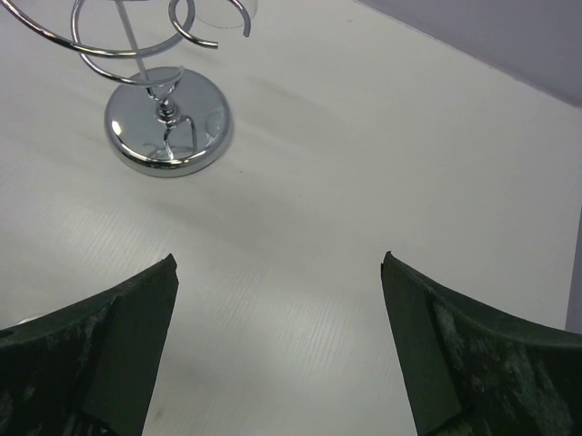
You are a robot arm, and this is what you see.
Input: How far is the fingertip position from the grey round disc at <134, 129>, in inches?
Output: 13.1 inches
